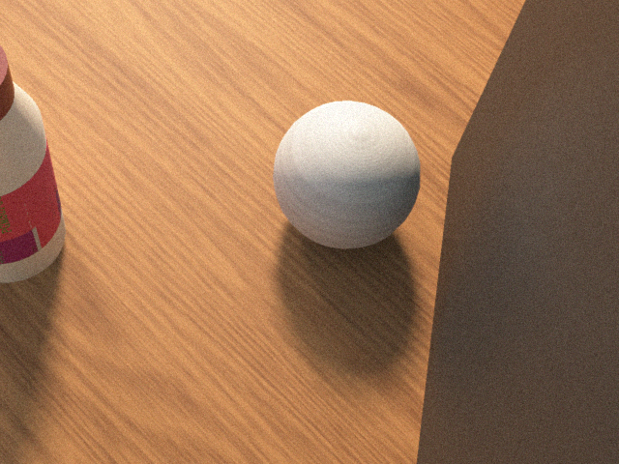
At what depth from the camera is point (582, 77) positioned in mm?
215

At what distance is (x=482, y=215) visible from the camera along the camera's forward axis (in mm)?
295

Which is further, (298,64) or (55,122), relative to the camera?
(298,64)

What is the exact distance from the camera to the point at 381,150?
312 millimetres

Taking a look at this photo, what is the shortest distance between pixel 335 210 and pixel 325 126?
0.03m

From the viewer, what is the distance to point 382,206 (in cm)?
31.5

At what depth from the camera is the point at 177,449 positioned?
30.4 centimetres

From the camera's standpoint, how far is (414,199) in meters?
0.33

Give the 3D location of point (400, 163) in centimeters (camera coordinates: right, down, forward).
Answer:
(3.3, -2.5, 31.6)

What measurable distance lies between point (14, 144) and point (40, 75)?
4.62 inches

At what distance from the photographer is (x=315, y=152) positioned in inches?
12.30

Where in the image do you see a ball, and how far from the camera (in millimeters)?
(346, 174), 309 millimeters

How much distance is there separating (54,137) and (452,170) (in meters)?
0.17

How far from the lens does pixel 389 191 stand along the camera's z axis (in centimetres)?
31.4

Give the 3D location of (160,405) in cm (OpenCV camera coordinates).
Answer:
(-5.3, 6.2, 31.1)

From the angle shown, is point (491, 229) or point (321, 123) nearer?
point (491, 229)

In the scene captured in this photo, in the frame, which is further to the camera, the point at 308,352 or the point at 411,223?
the point at 411,223

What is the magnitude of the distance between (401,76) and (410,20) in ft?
0.12
